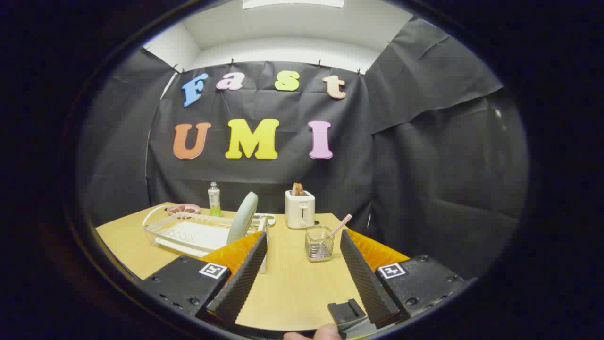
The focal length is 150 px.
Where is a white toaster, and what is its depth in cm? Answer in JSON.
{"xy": [299, 209], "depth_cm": 65.2}
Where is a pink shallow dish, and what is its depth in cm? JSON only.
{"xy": [182, 208], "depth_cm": 63.5}
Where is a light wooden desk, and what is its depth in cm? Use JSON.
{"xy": [292, 283], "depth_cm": 26.5}
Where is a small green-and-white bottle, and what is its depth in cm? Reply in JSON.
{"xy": [214, 199], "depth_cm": 64.8}
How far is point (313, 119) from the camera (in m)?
1.035
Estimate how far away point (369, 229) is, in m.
1.078
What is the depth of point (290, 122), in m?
1.000
